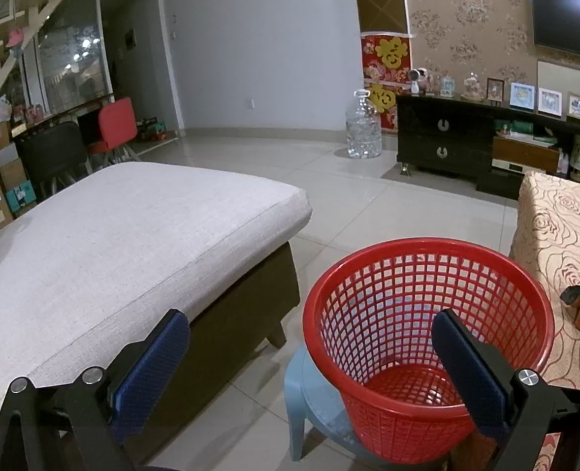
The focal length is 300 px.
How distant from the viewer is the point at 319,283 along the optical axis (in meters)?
0.271

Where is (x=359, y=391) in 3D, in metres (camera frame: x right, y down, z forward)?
(0.041, 0.096, 0.166)

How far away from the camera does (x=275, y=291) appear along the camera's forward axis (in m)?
0.589

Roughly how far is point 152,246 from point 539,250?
569mm

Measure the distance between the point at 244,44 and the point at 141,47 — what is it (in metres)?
2.030

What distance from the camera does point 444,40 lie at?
1357 millimetres

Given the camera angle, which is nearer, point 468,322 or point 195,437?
point 468,322

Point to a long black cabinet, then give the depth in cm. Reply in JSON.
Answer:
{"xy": [447, 139], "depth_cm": 129.0}

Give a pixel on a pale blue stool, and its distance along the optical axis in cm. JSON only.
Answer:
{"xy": [304, 400], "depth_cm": 35.0}

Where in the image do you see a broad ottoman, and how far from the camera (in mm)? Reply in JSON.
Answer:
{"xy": [112, 247], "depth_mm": 429}

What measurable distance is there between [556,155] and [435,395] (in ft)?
4.541

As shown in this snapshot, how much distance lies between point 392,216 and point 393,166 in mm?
579

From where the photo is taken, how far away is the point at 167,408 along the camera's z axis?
442mm

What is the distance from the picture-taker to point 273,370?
0.693 meters

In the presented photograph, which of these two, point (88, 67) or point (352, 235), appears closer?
point (352, 235)

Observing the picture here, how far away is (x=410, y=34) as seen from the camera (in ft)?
4.793

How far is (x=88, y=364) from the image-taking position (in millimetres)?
272

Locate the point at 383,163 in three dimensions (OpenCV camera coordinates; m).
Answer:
(0.556, -0.431, 1.732)

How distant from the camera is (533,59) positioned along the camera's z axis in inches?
41.70

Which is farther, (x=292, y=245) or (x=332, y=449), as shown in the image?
(x=292, y=245)
